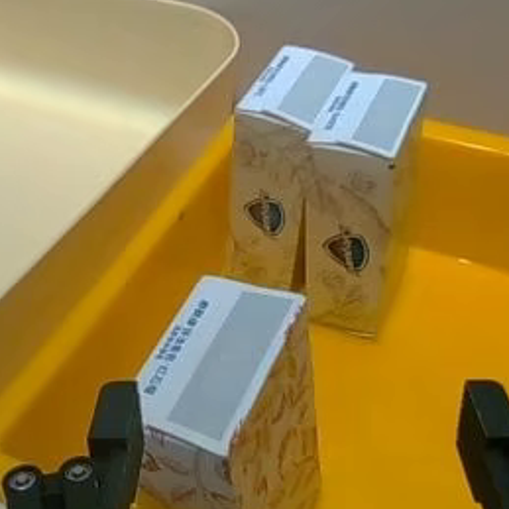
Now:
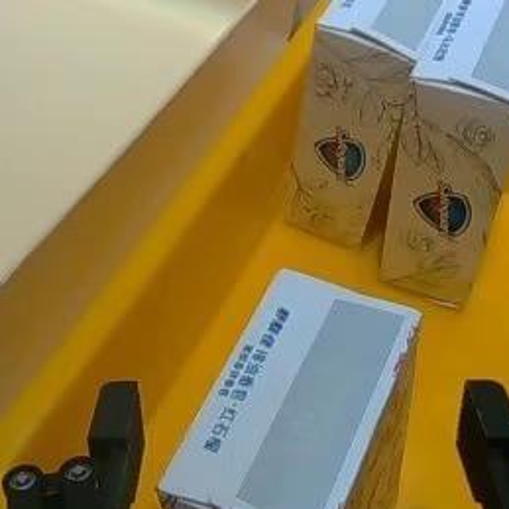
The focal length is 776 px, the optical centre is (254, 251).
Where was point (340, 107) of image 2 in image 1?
[260, 173]
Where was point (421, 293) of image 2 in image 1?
[342, 326]
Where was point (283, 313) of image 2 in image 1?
[204, 304]
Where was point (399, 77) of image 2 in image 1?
[300, 144]
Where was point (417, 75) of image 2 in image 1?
[311, 141]
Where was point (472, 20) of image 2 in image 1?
[355, 100]
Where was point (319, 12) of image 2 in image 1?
[238, 101]
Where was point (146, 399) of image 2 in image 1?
hidden
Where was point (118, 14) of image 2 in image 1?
[86, 123]
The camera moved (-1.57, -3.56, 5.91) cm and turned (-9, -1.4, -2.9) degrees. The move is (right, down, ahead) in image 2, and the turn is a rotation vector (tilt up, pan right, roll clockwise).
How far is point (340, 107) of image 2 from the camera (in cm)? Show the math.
Same point in image 1: (260, 173)
Lens distortion: small
With the camera's turn undone = (260, 173) rotated by (9, 1.4, 2.9) degrees = (287, 48)
Parallax in y = 48 - 107 = -59 px
Pixels from centre = 48 - 251 = -203 px
Depth = (focal length * move down - pixels from centre * move ahead) / parallax = (776 * (-3.56) - (-203) * 5.91) / (-59) = (-2762.56 - (-1199.73)) / (-59) = -1562.83 / (-59) = 26.5 cm
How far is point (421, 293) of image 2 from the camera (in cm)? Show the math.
Same point in image 1: (342, 326)
Lens distortion: small
With the camera's turn undone = (342, 326) rotated by (9, 1.4, 2.9) degrees = (360, 209)
Parallax in y = 209 - 293 = -84 px
Pixels from centre = 209 - 251 = -42 px
Depth = (focal length * move down - pixels from centre * move ahead) / parallax = (776 * (-3.56) - (-42) * 5.91) / (-84) = (-2762.56 - (-248.22)) / (-84) = -2514.34 / (-84) = 29.9 cm
